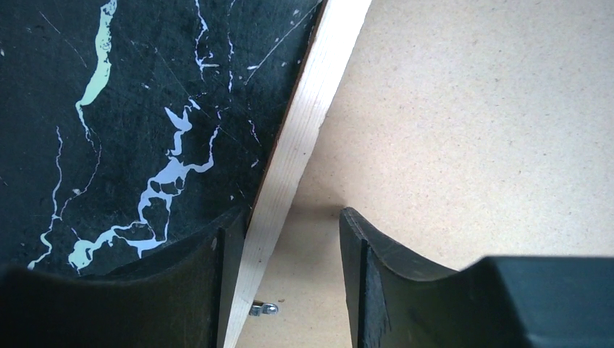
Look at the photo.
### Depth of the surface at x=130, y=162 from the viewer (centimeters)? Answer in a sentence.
It's about 14.8 cm away.

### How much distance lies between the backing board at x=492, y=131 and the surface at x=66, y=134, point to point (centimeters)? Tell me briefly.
Close to 19.4 cm.

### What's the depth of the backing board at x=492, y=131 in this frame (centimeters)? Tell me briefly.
Maybe 14.3 cm.

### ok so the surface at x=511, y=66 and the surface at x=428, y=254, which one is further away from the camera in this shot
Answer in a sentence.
The surface at x=428, y=254 is more distant.

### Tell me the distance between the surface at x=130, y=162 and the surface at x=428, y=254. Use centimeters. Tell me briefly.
roughly 15.8 cm

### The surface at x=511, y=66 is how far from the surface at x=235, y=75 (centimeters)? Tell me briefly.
Roughly 11.8 cm.

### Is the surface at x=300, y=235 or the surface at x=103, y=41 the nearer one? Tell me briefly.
The surface at x=103, y=41, I think.

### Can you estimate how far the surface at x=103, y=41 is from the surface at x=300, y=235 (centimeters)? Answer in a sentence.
That's roughly 12.1 cm.

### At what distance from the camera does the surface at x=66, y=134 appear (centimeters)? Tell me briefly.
Roughly 14.1 cm from the viewpoint.

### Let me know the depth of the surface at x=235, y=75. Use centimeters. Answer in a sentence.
The depth is 13.5 cm.

